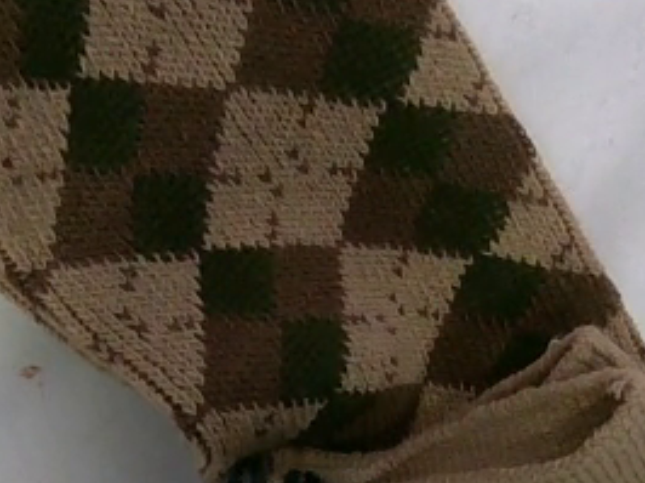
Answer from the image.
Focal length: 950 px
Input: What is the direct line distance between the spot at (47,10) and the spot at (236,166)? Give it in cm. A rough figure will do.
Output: 3 cm.
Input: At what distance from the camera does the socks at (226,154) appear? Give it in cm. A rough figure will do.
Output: 14 cm.
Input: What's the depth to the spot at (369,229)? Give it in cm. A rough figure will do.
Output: 15 cm.
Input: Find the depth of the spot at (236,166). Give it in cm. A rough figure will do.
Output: 14 cm.
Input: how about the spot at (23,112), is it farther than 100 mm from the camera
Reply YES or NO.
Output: YES.
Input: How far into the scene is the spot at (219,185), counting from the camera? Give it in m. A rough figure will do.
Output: 0.14 m.
